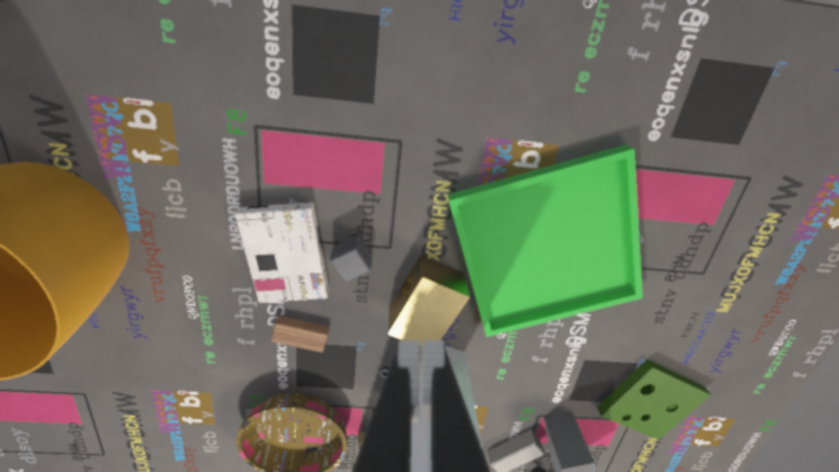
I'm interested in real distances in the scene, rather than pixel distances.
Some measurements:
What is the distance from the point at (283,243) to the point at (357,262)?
About 0.06 m.
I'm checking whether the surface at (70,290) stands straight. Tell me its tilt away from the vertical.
About 1°.
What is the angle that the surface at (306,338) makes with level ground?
About 0°.
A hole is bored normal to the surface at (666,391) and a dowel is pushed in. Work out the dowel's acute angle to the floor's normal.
About 0°.
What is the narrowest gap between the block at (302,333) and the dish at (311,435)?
About 0.06 m.
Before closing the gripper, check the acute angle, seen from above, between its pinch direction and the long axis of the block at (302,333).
About 18°.
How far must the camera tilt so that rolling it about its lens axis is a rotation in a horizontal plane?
About 28°.
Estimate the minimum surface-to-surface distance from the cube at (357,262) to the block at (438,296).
About 0.03 m.
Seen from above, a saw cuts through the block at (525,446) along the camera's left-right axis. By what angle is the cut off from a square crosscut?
About 59°.
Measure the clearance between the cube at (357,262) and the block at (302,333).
About 0.06 m.
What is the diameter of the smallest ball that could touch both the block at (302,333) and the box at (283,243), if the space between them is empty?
About 0.02 m.
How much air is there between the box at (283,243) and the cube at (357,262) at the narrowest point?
About 0.01 m.
